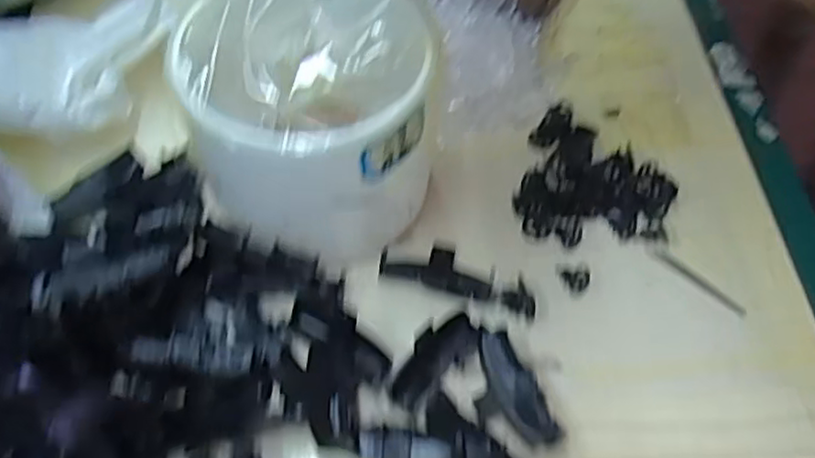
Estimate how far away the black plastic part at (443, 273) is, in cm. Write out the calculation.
Edge pixels: (381, 255), (492, 285)
Real size ≈ 4.3 cm
Apparent size = sqrt((492 - 381)^2 + (285 - 255)^2) = 115 px
Focal length ≈ 680 px
Depth = focal length * real size / apparent size = 680 * 4.3 / 115 = 25.4 cm
